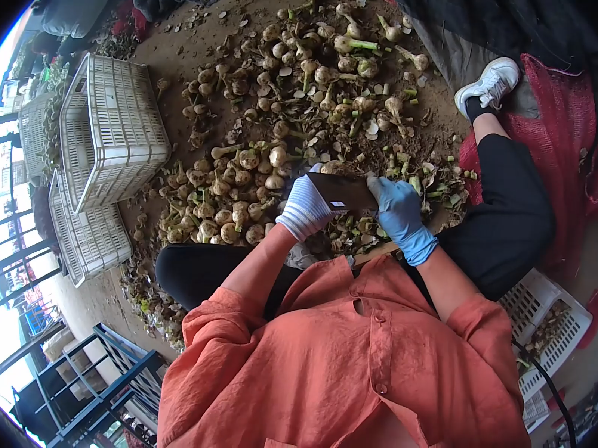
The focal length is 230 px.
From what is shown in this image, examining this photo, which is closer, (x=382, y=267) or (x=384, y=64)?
(x=382, y=267)

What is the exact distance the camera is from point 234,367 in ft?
0.66

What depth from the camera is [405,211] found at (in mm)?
305

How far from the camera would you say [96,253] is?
802mm

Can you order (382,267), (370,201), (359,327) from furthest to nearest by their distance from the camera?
1. (382,267)
2. (370,201)
3. (359,327)

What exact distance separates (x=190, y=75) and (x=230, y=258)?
753 millimetres

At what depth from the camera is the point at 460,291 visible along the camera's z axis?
0.27 metres

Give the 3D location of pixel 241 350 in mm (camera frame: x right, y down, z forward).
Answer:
(-64, 138, 219)

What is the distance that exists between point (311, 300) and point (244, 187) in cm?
43.8

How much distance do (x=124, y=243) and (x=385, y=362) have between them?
4.330 feet

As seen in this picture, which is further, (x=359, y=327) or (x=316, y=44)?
(x=316, y=44)

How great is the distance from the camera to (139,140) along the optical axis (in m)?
0.68

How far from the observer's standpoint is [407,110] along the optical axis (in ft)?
1.76

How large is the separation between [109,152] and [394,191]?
784 mm

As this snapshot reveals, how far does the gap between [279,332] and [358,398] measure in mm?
129

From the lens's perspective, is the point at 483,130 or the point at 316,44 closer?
the point at 483,130

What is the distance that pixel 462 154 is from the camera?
491 mm

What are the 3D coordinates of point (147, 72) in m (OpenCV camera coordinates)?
(-0.702, -0.711, 0.713)

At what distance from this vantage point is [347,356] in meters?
0.21

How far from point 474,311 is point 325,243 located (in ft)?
1.62

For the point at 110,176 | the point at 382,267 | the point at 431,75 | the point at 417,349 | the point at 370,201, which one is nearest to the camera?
the point at 417,349

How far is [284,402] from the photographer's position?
16.5 centimetres

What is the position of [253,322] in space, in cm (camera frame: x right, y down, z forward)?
(-6.7, 14.3, 30.7)
